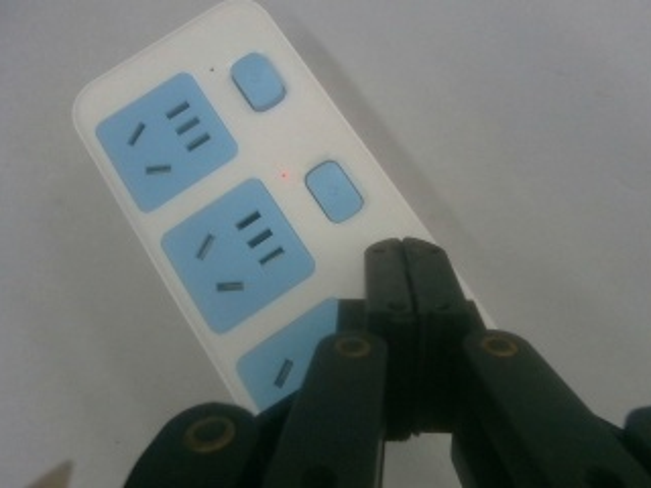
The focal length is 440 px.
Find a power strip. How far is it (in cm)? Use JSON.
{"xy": [259, 198], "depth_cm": 12.8}
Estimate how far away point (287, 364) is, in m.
0.120
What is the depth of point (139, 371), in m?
0.149
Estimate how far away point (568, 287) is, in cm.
15.0
